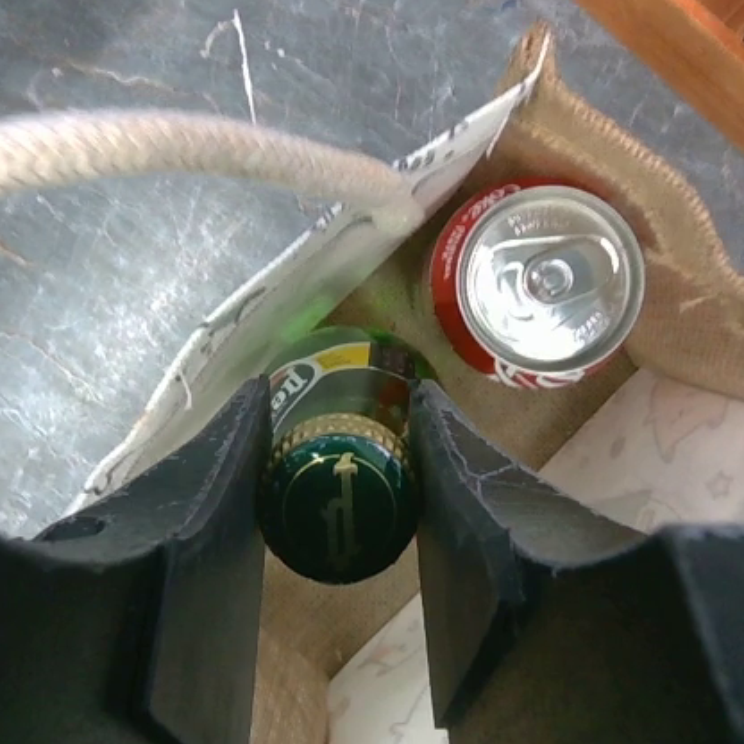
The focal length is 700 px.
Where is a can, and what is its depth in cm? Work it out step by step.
Position in the image: (535, 263)
Opposite edges: (430, 284), (642, 284)
Size in pixels = 642 − 430 = 212 px
True size ≈ 6.0 cm
Depth = focal length × true size / size in pixels = 700 × 6.0 / 212 = 19.8 cm
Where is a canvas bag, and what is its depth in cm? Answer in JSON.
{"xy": [710, 331], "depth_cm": 19.5}
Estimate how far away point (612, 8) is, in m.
0.29
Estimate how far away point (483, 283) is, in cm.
20.1
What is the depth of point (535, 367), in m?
0.20
